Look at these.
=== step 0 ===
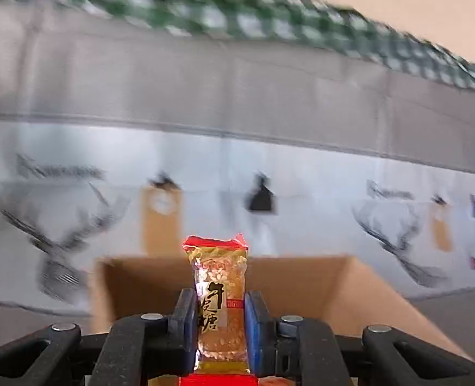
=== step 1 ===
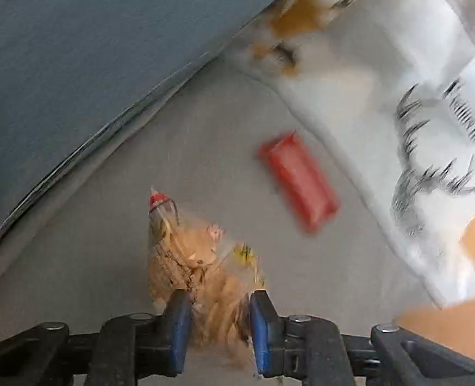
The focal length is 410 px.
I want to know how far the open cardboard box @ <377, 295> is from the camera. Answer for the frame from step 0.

approx. 0.402 meters

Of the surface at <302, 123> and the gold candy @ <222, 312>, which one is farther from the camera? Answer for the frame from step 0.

the surface at <302, 123>

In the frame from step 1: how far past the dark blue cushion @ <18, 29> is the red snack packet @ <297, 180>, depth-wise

approx. 0.248 meters

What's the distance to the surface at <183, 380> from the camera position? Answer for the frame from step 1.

approx. 0.215 meters

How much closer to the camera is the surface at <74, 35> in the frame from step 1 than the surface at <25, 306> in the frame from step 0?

0.304 meters

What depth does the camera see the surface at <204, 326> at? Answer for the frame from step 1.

approx. 0.128 meters

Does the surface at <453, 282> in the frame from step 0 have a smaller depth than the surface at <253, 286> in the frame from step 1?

no

